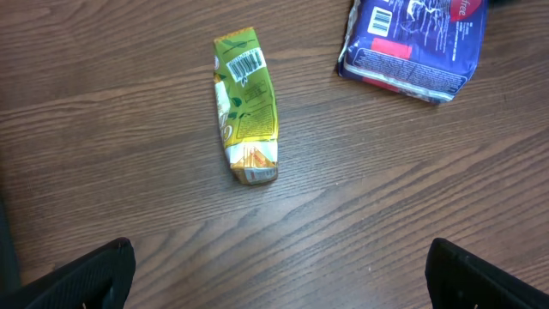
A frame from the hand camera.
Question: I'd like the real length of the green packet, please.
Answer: The actual length of the green packet is close to 5.4 in.

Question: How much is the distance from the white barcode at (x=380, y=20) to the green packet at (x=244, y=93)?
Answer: The real-world distance between the white barcode at (x=380, y=20) and the green packet at (x=244, y=93) is approximately 6.3 in.

